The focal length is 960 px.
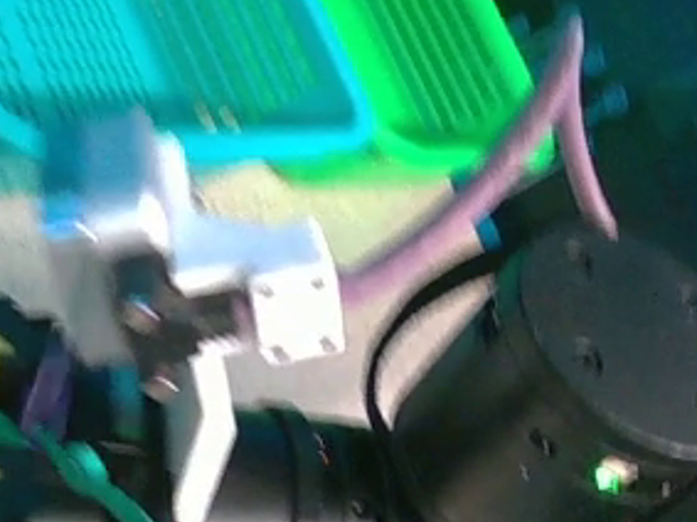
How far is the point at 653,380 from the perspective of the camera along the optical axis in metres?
0.197

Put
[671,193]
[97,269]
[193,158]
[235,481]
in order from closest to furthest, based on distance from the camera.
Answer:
[97,269] < [235,481] < [193,158] < [671,193]

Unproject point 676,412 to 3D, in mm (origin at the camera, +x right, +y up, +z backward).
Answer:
(62, -29, -195)

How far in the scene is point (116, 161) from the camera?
0.179 m

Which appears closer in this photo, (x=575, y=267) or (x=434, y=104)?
(x=575, y=267)

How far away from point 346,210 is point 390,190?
69 mm

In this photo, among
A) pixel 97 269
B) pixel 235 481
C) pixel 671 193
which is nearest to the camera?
pixel 97 269

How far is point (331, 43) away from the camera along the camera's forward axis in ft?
1.761

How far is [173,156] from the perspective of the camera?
184mm

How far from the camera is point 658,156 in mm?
777

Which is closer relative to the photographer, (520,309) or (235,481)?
(520,309)

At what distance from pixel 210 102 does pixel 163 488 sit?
1.278 feet

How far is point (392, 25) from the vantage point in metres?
0.796

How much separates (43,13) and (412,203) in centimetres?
32.6

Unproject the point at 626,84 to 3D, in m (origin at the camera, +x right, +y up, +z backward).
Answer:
(0.211, 0.135, -0.784)

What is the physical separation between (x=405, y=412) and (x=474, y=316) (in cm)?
3.3

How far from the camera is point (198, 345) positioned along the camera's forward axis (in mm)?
180

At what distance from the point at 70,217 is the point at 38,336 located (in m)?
0.076

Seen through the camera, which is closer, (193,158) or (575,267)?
(575,267)

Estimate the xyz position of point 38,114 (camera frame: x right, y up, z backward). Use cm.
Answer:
(-16.3, 7.7, -48.8)

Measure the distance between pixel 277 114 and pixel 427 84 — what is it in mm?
266

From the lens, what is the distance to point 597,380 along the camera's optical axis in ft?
0.624

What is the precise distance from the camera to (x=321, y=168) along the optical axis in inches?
24.19
